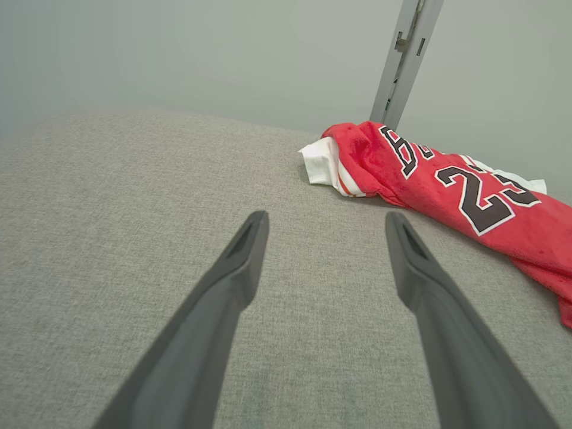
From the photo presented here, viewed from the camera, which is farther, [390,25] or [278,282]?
[390,25]

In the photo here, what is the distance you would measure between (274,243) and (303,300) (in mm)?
53

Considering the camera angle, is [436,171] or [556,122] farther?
[556,122]

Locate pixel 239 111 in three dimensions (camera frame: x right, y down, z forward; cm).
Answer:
(-11.0, -25.0, 70.4)

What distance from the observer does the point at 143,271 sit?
0.203 metres

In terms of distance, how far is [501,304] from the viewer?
0.678 ft

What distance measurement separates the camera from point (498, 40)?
559 millimetres

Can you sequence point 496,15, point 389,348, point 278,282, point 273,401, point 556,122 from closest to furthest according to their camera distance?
point 273,401, point 389,348, point 278,282, point 496,15, point 556,122

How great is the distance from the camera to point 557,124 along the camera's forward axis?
65.7 centimetres

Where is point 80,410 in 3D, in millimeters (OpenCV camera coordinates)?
(-99, 95, 146)

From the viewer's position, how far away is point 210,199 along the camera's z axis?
0.265 meters

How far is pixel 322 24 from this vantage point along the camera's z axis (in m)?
0.577

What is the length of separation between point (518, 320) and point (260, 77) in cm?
64.2

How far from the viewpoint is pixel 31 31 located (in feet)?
2.051

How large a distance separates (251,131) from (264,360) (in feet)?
0.998

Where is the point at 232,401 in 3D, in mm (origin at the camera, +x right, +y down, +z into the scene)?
(-28, 97, 154)

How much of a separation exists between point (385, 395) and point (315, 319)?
0.192 ft

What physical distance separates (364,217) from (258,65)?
0.515 meters

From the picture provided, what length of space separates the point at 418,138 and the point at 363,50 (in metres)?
0.260

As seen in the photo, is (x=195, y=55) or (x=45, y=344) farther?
(x=195, y=55)

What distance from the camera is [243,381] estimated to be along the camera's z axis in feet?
0.527

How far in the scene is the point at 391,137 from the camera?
28.5cm

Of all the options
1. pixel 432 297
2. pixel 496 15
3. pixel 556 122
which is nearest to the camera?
pixel 432 297
